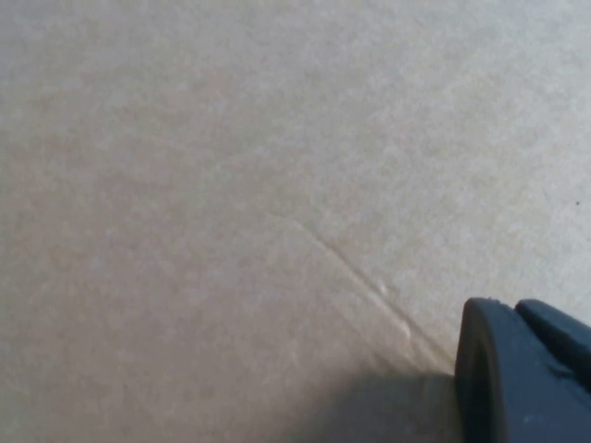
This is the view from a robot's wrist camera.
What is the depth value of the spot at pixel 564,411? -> Maybe 3 in.
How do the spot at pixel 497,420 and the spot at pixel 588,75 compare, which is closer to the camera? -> The spot at pixel 497,420 is in front.
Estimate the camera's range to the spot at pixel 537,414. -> Close to 3 in.
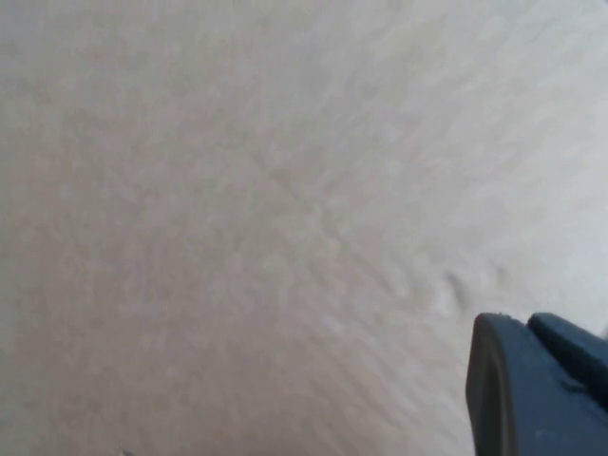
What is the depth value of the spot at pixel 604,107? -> Maybe 13 in.
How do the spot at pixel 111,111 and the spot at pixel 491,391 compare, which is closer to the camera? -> The spot at pixel 491,391 is in front.
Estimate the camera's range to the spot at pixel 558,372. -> Close to 4 in.
